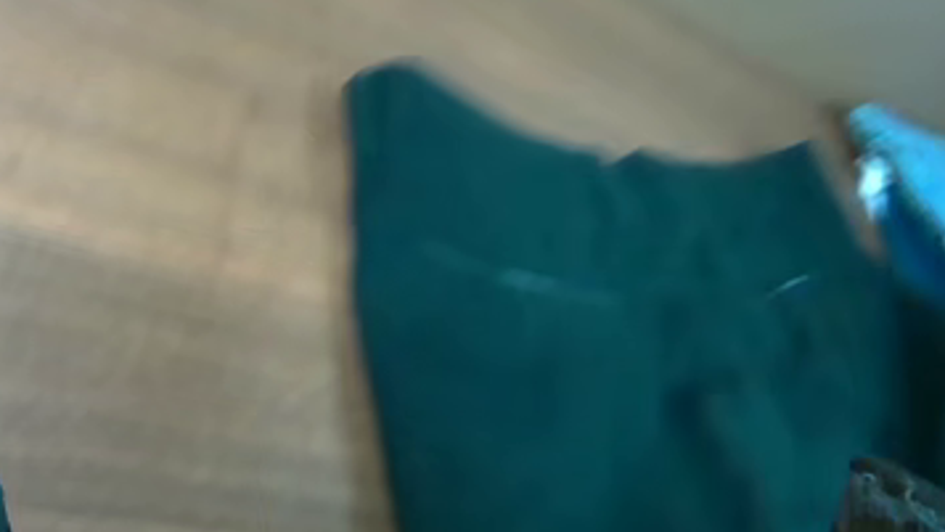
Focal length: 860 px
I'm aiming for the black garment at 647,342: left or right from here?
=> right
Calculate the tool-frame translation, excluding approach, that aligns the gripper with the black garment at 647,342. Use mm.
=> right: 101; down: 165
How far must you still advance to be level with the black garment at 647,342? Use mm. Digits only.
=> 257
